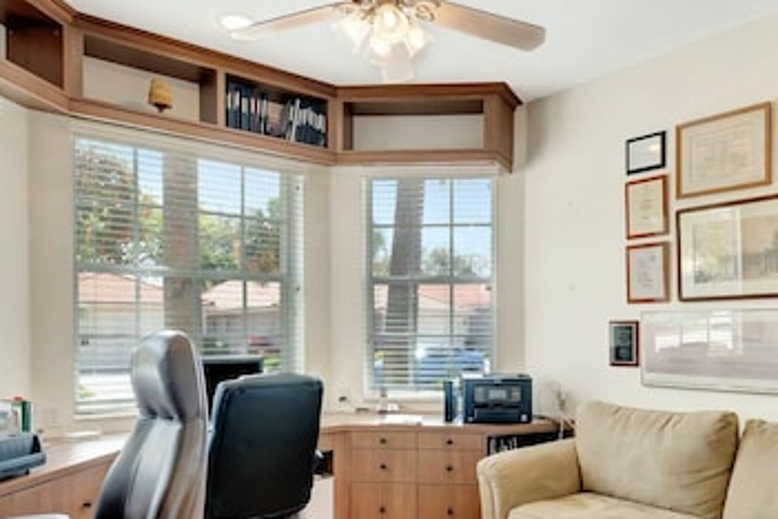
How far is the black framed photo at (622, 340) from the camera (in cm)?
364.4
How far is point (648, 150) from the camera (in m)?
3.54
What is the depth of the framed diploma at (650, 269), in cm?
353.1
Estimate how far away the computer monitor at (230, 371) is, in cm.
351.6
